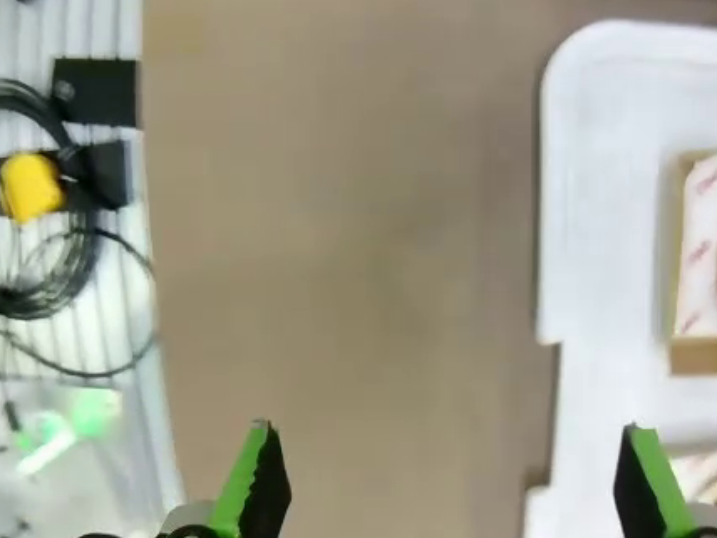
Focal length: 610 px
Between the spot at column 94, row 170 and the spot at column 332, row 396, which is nearer the lens?
Answer:
The spot at column 332, row 396
If I'm looking through this camera, how far away is the spot at column 324, row 322? Report lengths in inches.
Answer:
~14.4 inches
what is distance of the spot at column 469, row 376 to the camera
Report lengths in inches.
Answer:
~14.3 inches
How far off is the spot at column 290, row 319 from the spot at column 324, row 322? Report lengths in inches.
Answer:
~0.8 inches
Tell me the distance from the camera to the spot at column 439, row 334. Report lengths in inches.
Answer:
~14.2 inches
What depth would a depth sensor at the camera report for the spot at column 290, row 319? Report lengths in inches.
Answer:
~14.5 inches
